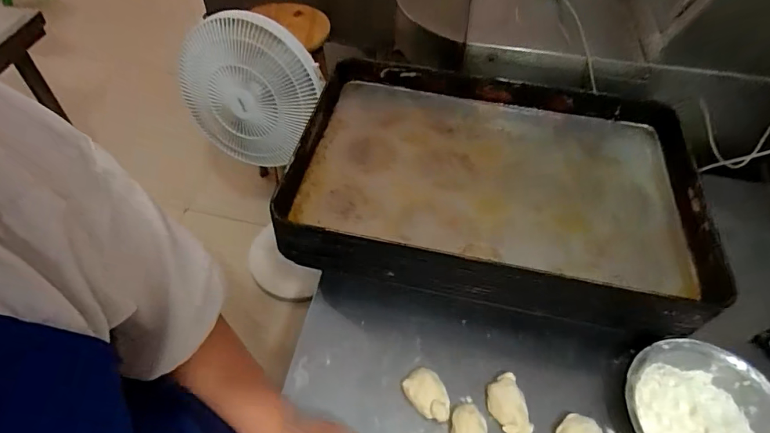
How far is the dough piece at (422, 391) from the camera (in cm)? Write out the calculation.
Edges: (411, 371), (447, 420)
Real size ≈ 7.9 cm
Size in the image = √((447 − 411)² + (420 − 371)²) = 61 px
Focal length ≈ 450 px
Depth = focal length × real size / size in the image = 450 × 7.9 / 61 = 58.3 cm
